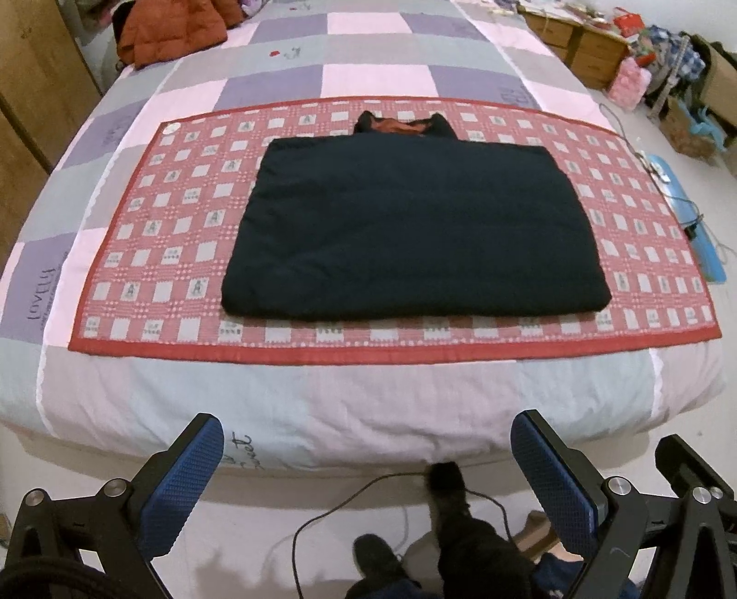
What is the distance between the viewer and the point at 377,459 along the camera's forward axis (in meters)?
0.438

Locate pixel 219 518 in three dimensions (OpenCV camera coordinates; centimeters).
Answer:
(-42.0, 57.3, 76.0)

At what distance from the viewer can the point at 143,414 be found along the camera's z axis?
0.432 m

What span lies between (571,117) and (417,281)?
76.9 cm

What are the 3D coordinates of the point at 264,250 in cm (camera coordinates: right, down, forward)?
(-16.5, -9.5, 50.9)

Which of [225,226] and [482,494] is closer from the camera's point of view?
[225,226]

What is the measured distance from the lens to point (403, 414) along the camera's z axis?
440 mm

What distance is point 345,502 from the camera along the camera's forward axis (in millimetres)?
799

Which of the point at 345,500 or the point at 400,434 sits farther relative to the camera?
the point at 345,500

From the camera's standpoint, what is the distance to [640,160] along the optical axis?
704 mm

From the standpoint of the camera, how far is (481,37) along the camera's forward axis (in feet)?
3.061

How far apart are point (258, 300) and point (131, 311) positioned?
260 millimetres

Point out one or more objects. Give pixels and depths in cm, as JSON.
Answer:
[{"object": "woven checked mat", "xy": [184, 194], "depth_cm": 60.8}]

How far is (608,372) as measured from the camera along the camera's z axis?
455mm

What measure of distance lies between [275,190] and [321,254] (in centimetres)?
15.1

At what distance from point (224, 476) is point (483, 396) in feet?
2.450

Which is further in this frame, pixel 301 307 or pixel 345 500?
pixel 345 500

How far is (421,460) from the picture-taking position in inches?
17.53
